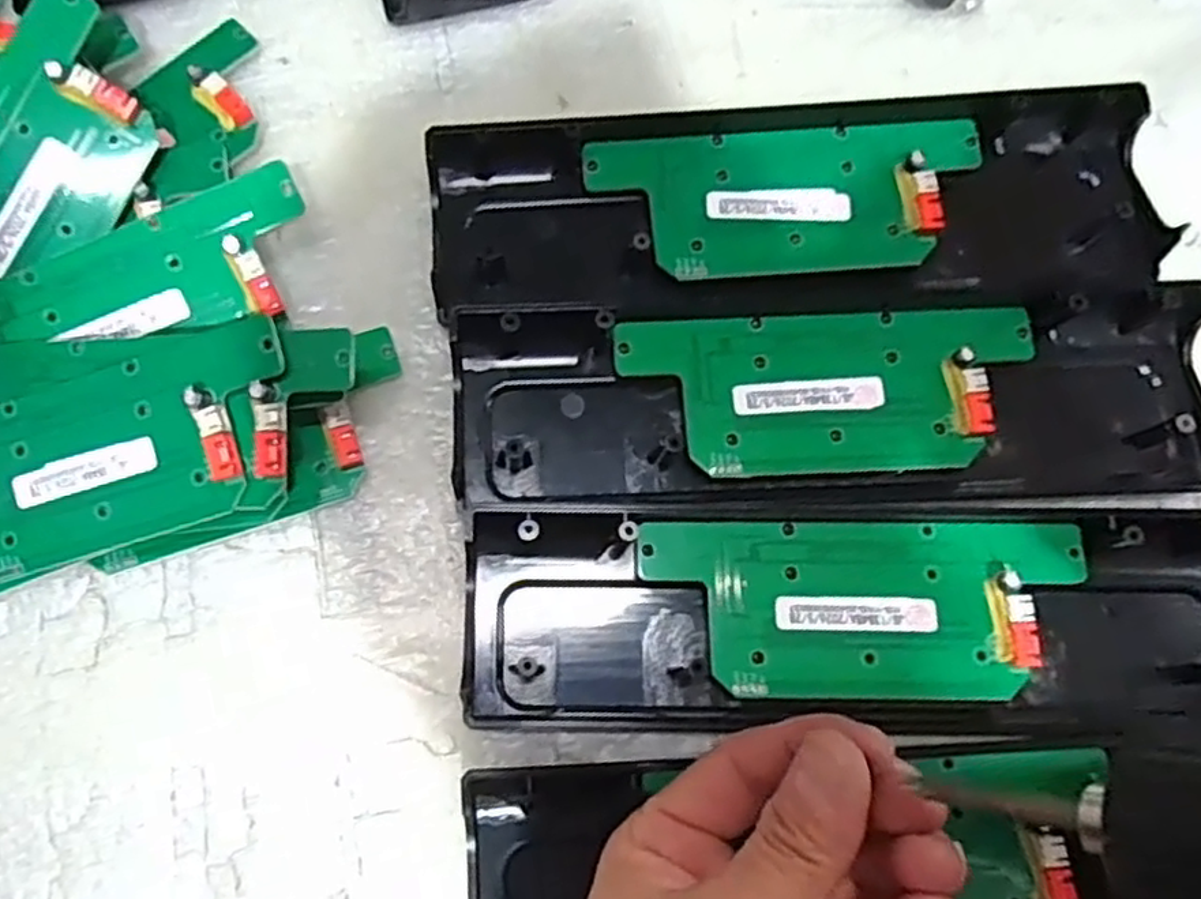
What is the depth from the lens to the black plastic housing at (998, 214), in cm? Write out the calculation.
Edges: (432, 242), (1150, 200)
Physical size across the view ~ 25.0 cm
Size in the image = sqrt((1150 - 432)**2 + (242 - 200)**2) = 719 px
Focal length ~ 840 px
Distance = focal length * physical size / size in the image = 840 * 25.0 / 719 = 29.2 cm
